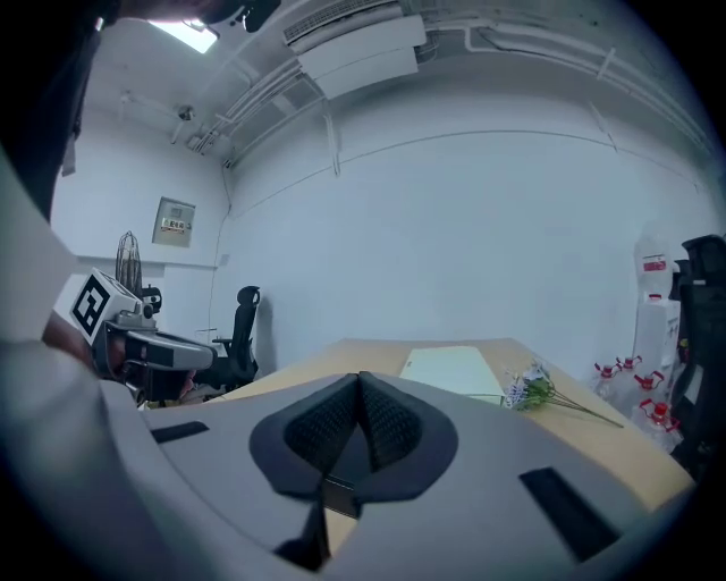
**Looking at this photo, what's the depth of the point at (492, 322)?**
82.4 cm

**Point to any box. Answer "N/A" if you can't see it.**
(450, 371)

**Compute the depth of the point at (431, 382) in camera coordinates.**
37.0 cm

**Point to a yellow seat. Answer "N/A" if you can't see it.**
N/A

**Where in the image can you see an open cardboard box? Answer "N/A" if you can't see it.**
N/A

